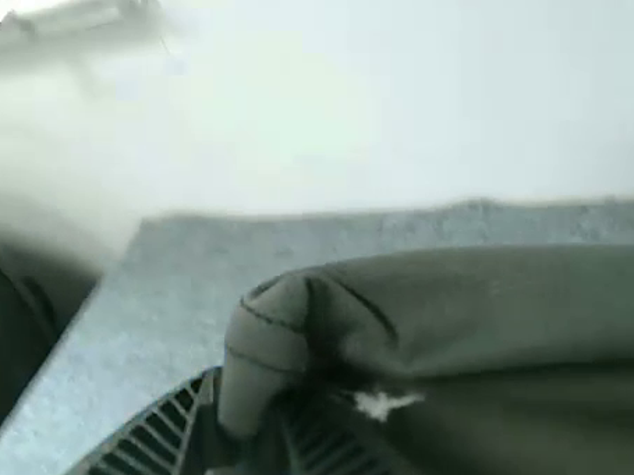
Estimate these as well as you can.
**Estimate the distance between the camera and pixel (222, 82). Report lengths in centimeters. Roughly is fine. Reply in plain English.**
The depth is 57 cm.

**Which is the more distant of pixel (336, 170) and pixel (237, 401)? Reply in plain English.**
Pixel (336, 170), by depth.

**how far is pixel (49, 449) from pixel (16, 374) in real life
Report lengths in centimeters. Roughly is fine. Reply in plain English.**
approx 19 cm

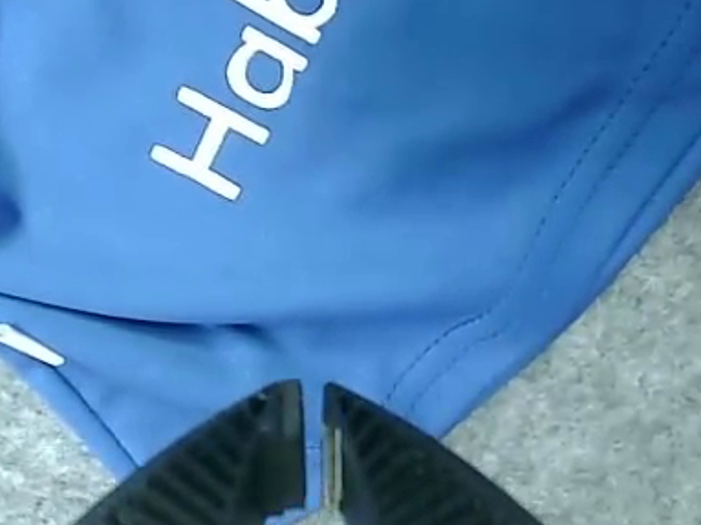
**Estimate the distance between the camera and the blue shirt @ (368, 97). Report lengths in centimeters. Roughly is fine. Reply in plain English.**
The depth is 16 cm.

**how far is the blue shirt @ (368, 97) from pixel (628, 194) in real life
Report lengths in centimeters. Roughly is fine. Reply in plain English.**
approx 6 cm

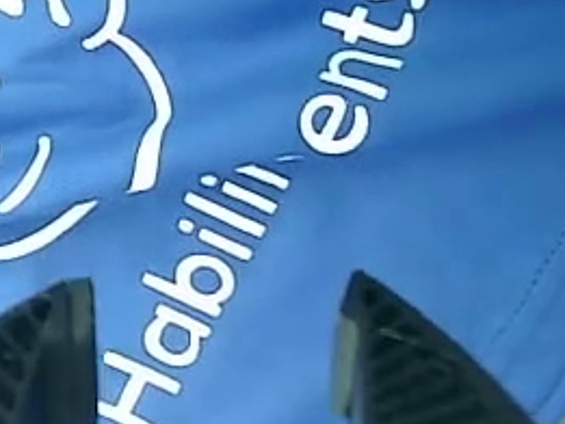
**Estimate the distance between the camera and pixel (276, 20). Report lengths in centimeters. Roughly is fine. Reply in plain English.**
The depth is 20 cm.

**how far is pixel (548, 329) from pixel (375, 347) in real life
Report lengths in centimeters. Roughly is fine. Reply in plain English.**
approx 12 cm

